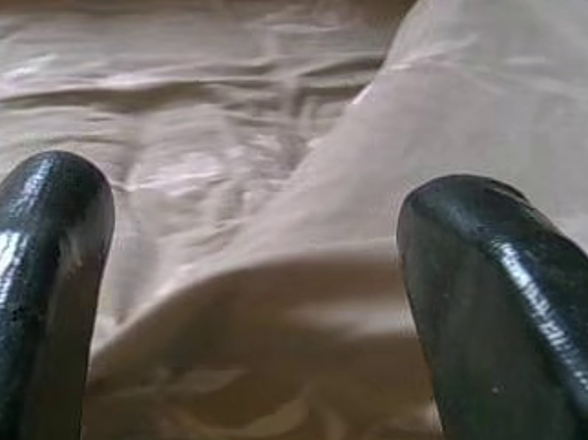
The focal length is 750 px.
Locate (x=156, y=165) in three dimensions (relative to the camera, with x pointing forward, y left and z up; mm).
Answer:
(591, 113, 44)

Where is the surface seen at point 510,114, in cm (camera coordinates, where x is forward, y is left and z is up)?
(47.4, -13.3, 6.6)

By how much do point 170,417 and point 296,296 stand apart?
0.091 meters

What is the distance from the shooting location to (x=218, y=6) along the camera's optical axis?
817mm

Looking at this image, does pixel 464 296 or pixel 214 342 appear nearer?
pixel 464 296

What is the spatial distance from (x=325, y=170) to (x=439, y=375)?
0.333 m

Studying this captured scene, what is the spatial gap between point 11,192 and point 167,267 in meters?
0.411

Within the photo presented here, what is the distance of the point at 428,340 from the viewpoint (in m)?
0.105

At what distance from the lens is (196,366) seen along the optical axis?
349mm

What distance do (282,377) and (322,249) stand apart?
0.060 metres

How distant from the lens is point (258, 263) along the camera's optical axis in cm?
32.8

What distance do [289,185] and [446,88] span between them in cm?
14.1

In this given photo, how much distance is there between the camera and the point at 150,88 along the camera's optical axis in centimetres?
67.8

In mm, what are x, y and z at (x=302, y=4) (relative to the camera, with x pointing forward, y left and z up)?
(830, -8, 245)

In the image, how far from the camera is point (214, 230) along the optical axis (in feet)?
1.730

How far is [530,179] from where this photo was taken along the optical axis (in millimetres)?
411

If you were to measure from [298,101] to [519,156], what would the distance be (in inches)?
11.19

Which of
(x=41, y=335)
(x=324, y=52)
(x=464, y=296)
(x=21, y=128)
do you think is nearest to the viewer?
(x=41, y=335)

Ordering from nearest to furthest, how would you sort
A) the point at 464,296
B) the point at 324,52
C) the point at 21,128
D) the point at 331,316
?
the point at 464,296 < the point at 331,316 < the point at 21,128 < the point at 324,52

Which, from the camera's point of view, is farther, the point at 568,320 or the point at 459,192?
the point at 459,192

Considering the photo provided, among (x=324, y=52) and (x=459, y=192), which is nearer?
(x=459, y=192)

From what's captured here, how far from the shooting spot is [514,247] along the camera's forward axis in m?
0.080

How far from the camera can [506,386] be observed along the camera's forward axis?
7.8 cm
